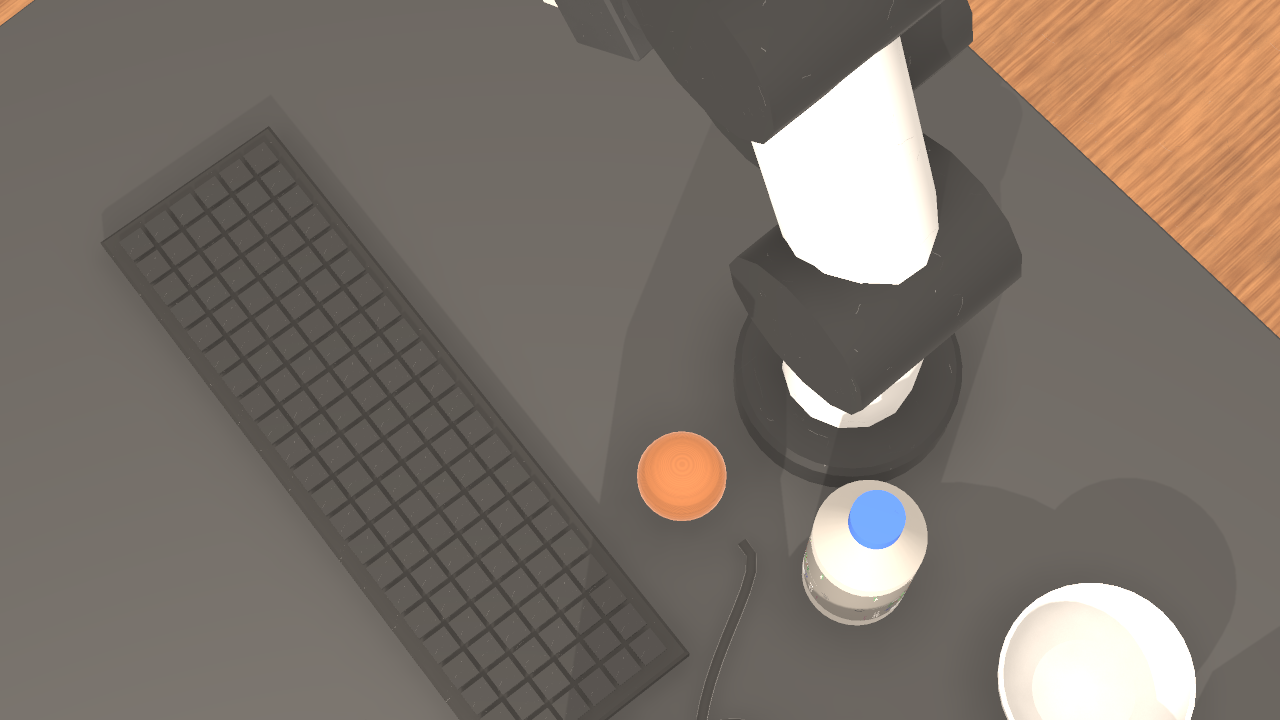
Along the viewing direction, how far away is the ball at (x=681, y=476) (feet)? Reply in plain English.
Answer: In camera coordinates, the ball at (x=681, y=476) has a depth of 4.0 ft.
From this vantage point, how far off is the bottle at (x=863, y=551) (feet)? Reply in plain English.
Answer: From where the picture was taken, the bottle at (x=863, y=551) is about 3.7 ft away.
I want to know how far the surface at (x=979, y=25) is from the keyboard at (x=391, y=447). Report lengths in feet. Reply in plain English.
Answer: In the real scene, the surface at (x=979, y=25) and the keyboard at (x=391, y=447) are separated by 3.5 ft, point to point.
